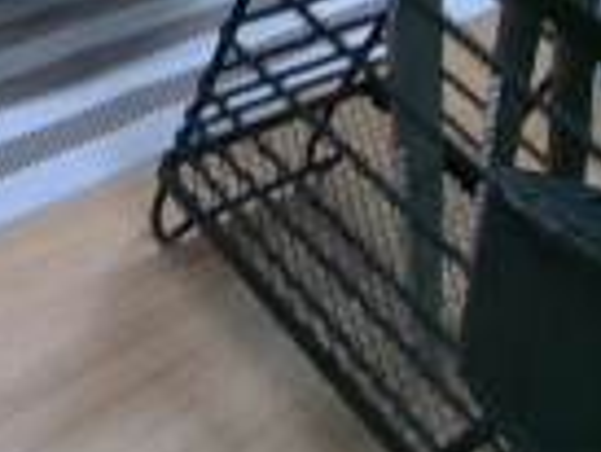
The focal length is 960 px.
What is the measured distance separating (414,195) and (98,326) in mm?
85

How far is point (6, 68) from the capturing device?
0.29 metres

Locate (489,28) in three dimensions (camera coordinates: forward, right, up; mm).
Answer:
(390, 68, 75)

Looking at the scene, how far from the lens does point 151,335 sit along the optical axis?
24.2 centimetres

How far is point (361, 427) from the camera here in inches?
9.78

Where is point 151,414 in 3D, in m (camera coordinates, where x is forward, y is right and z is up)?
(0.228, -0.036, -0.046)

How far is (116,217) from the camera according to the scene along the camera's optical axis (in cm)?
26.4

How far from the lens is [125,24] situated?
0.32 metres

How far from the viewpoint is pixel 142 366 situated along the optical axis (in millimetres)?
235

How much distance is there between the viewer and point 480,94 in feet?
1.19

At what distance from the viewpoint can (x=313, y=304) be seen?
24.2 cm

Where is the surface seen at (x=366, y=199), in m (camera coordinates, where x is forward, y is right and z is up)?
(0.299, 0.018, 0.008)

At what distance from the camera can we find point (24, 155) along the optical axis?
0.27 meters
